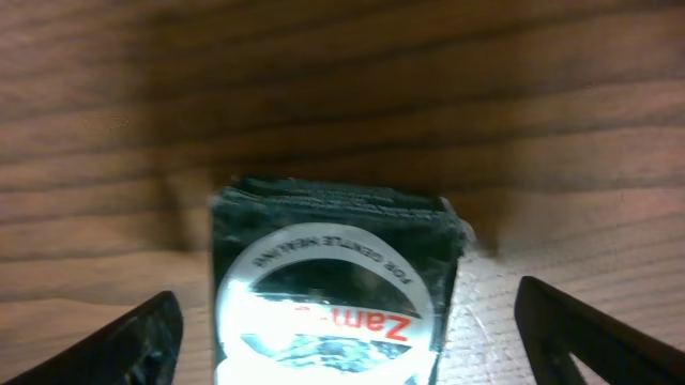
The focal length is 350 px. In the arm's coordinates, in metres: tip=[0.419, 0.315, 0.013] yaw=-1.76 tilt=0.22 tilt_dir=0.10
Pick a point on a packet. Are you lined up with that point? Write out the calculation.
Packet: at (336, 255)
Going straight down, the gripper lands at: (338, 318)
Gap right in the image ~ 0.000 m
Gap up in the image ~ 0.021 m
Image right, in the arm's axes = (cos(yaw), sin(yaw)) = (cos(-1.76), sin(-1.76)) = (-0.188, -0.982)
Image up, in the arm's axes = (-sin(yaw), cos(yaw)) = (0.982, -0.188)
Move = gap right * image right + gap up * image up = 0.000 * (-0.188, -0.982) + 0.021 * (0.982, -0.188) = (0.021, -0.004) m
New position = tip + move = (0.419, 0.315) + (0.021, -0.004) = (0.440, 0.311) m
Length of the move = sqrt(0.021**2 + (-0.004)**2) = 0.021 m
Lined up (within 0.02 m)? 0.021 >= 0.02, so no
